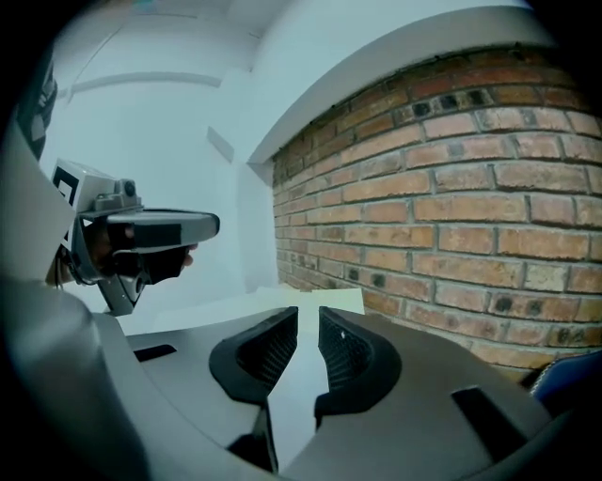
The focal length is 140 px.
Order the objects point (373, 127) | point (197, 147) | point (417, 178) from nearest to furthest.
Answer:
point (417, 178) < point (373, 127) < point (197, 147)

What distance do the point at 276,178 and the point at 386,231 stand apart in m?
0.633

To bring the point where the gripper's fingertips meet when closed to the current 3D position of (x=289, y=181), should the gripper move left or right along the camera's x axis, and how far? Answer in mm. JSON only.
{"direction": "left", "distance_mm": 71}

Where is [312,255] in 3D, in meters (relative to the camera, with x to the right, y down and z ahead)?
(0.026, 0.061, 0.535)

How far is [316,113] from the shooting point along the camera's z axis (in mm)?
371

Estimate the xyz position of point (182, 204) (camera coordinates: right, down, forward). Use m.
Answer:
(-0.682, -0.191, 0.626)

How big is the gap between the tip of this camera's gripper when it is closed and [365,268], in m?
0.308

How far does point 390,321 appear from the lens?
1.000 feet

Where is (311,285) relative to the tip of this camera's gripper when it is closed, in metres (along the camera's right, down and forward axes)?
(0.030, 0.133, 0.449)

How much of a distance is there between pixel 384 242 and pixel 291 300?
0.965ft

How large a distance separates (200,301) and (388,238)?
3.157ft

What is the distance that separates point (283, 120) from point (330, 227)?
40.0 cm

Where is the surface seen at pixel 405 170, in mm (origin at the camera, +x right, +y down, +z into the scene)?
(221, -152, 259)

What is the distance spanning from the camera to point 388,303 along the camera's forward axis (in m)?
0.312

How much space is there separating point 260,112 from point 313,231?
52.6 centimetres

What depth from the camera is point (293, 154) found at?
0.590 metres

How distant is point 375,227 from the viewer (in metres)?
0.334

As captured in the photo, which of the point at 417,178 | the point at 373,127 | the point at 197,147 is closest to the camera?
the point at 417,178

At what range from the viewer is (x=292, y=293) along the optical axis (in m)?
0.403

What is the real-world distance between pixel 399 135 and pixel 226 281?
988 mm

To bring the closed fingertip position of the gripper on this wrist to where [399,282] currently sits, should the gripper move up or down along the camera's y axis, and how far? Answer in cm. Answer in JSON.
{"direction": "down", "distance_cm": 4.9}

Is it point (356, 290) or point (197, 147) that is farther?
point (197, 147)

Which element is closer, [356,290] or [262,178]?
[356,290]

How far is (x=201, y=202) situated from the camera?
2.248 feet

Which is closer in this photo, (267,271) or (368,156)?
(368,156)

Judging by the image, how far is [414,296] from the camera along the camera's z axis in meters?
0.262

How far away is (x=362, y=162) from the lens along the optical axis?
34.2cm
